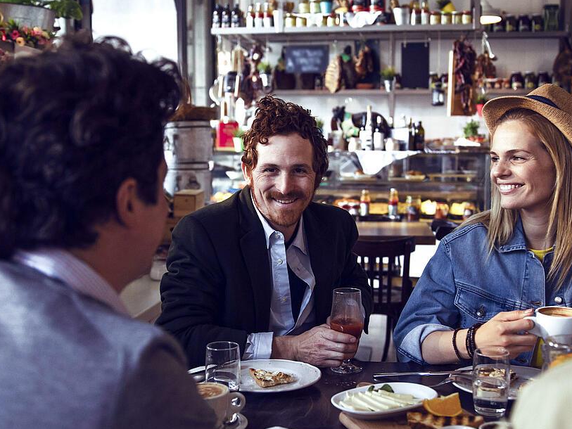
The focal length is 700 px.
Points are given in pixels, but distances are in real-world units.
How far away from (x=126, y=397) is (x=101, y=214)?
29cm

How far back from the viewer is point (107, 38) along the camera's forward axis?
109 cm

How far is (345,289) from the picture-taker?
2.03 metres

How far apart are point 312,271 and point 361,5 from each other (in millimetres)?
5301

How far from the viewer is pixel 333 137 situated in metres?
7.09

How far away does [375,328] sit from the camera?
5857 mm

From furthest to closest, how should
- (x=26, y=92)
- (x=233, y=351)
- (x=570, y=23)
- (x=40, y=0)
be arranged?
(x=570, y=23), (x=40, y=0), (x=233, y=351), (x=26, y=92)

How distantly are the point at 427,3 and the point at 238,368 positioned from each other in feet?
22.9

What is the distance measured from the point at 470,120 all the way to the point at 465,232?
696cm

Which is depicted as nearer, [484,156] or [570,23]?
[484,156]

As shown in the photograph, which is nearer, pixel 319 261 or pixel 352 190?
pixel 319 261

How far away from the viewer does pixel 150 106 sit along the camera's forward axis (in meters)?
1.04

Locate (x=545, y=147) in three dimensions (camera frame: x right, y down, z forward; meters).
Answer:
(0.78, -0.20, 2.11)

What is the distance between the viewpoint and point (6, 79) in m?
0.95

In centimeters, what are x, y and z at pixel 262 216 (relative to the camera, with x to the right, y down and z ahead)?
(-8, 1, 234)

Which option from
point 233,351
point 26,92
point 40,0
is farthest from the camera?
point 40,0

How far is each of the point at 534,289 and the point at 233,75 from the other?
4.50m

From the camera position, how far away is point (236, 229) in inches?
89.5

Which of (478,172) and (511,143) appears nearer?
(511,143)

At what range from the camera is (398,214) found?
619cm

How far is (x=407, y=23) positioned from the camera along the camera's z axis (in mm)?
6739

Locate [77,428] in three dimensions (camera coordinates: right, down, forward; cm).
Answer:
(-24, 25, 81)

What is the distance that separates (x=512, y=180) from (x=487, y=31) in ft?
23.0
